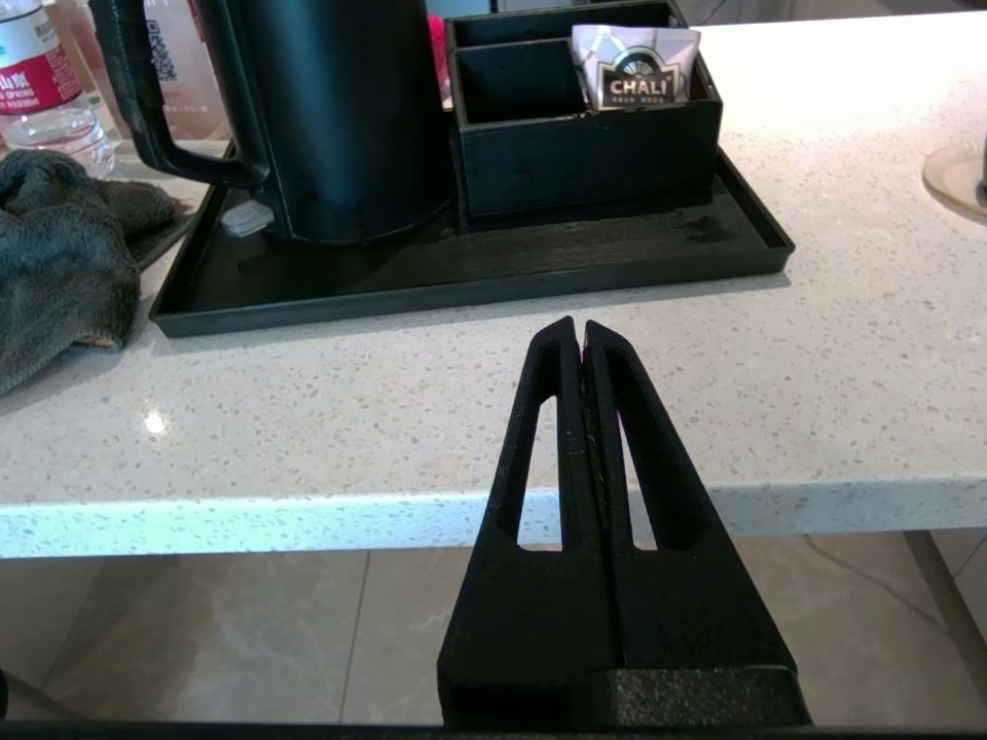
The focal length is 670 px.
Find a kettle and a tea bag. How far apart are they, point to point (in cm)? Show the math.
Kettle: at (322, 63), depth ≈ 34.9 cm
Tea bag: at (637, 60), depth ≈ 42.0 cm
Gap across the image ≈ 18.2 cm
Depth gap = 42.0 − 34.9 = 7.1 cm
Total distance = √(gap across the image² + depth gap²) = √(18.2² + 7.1²) = 19.5 cm
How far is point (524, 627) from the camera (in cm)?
7.6
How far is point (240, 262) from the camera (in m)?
0.411
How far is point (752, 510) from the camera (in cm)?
28.7
